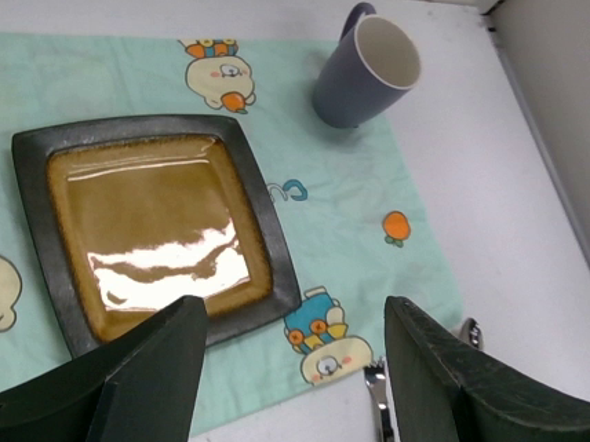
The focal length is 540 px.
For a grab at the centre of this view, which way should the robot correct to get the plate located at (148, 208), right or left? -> left
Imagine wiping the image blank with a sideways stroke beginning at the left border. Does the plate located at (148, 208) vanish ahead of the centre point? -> yes
